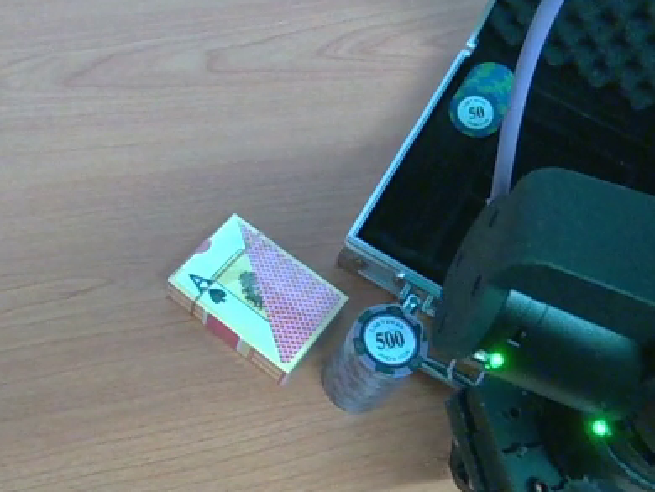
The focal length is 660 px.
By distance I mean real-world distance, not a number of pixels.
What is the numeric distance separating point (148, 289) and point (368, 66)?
0.260 metres

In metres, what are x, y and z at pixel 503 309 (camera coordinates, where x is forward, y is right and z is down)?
(0.200, 0.051, 0.019)

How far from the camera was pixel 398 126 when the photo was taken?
510 mm

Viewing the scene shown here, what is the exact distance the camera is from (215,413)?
14.47 inches

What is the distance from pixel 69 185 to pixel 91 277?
0.071 metres

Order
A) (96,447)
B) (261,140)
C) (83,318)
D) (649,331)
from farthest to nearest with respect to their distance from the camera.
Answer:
(261,140), (83,318), (96,447), (649,331)

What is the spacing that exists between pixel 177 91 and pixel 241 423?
0.824 feet

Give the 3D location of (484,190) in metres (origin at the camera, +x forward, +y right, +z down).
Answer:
(0.474, 0.107, -0.038)

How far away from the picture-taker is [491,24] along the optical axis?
49.4 centimetres

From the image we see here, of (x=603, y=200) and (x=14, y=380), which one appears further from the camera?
(x=14, y=380)

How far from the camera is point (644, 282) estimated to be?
184mm

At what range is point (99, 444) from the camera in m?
0.344

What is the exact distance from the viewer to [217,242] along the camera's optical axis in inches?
15.75

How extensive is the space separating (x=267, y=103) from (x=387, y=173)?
0.376 feet

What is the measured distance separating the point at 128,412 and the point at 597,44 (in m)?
0.386

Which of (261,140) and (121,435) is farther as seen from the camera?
(261,140)

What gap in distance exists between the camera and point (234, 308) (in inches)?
14.97

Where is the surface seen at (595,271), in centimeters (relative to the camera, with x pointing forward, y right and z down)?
(18.2, 7.0, 0.7)

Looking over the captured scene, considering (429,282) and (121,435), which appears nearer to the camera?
(121,435)

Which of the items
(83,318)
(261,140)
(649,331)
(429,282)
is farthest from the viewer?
(261,140)

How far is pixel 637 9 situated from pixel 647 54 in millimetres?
34

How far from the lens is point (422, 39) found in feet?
1.852

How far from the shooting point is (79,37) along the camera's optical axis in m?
0.488
